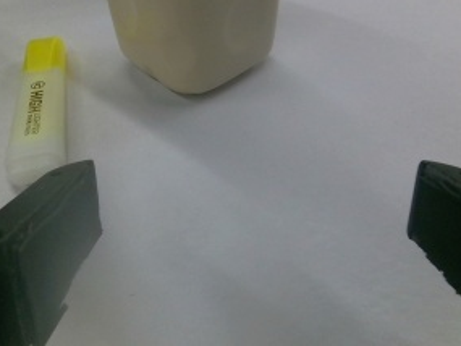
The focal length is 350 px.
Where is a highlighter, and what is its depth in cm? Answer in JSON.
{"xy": [36, 110], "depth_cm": 17.7}
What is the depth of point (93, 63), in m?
0.233
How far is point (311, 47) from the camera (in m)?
0.243
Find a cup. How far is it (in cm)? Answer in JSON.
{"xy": [191, 15], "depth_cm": 16.3}
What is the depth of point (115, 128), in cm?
18.9
